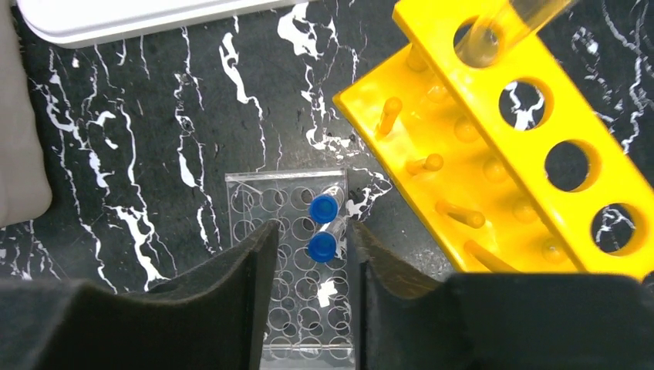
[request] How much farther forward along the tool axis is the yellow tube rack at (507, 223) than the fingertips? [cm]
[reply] About 3.6 cm, forward only.
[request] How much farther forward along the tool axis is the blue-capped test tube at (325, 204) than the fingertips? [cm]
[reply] About 1.0 cm, forward only.
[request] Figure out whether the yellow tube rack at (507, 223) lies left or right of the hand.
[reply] Looks like right.
